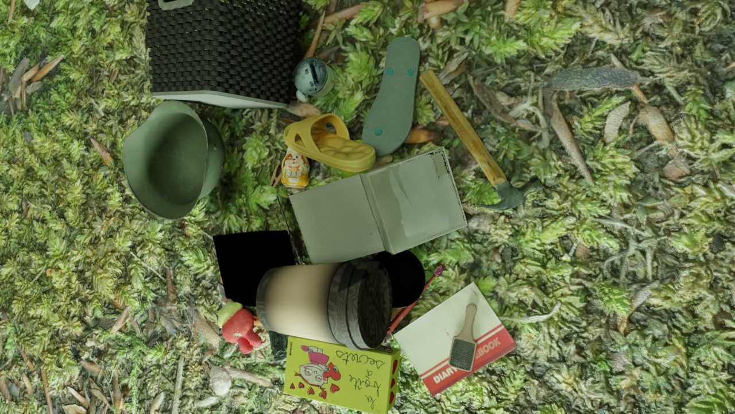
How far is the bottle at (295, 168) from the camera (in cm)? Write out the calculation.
Edge pixels: (291, 148), (291, 188)
Real size across the line of sight ~ 9.0 cm
Size in the image = 188 - 148 = 40 px
Focal length ~ 530 px
Distance = focal length * real size / size in the image = 530 * 9.0 / 40 = 119.2 cm
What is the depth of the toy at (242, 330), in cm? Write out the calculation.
Edge pixels: (221, 308), (258, 346)
Real size across the line of sight ~ 12.6 cm
Size in the image = sqrt((258 - 221)**2 + (346 - 308)**2) = 53 px
Distance = focal length * real size / size in the image = 530 * 12.6 / 53 = 126.0 cm
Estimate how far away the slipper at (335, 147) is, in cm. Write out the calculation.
Edge pixels: (286, 127), (375, 162)
Real size across the line of sight ~ 19.9 cm
Size in the image = sqrt((375 - 286)**2 + (162 - 127)**2) = 96 px
Distance = focal length * real size / size in the image = 530 * 19.9 / 96 = 109.9 cm
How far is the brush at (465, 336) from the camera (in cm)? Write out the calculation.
Edge pixels: (471, 303), (459, 369)
Real size across the line of sight ~ 13.4 cm
Size in the image = sqrt((471 - 459)**2 + (369 - 303)**2) = 67 px
Distance = focal length * real size / size in the image = 530 * 13.4 / 67 = 106.0 cm
